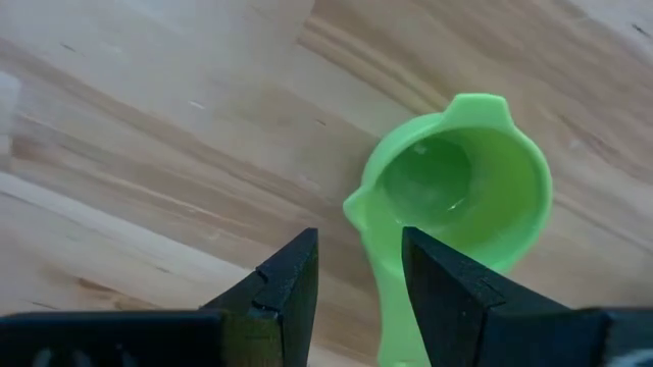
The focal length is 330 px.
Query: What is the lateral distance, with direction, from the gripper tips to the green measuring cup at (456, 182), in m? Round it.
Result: right: 0.04 metres
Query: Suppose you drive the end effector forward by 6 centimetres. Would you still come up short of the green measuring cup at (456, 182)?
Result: nope
